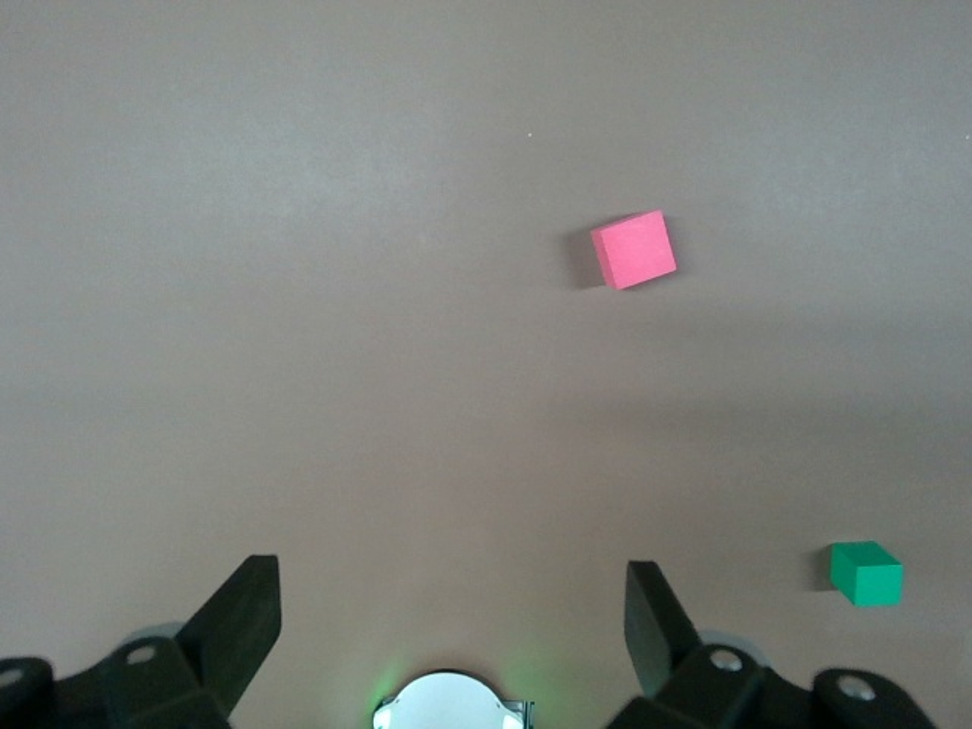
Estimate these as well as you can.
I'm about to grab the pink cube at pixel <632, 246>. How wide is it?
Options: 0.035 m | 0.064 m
0.064 m
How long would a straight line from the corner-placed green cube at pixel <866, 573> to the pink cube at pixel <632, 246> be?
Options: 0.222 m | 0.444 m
0.444 m
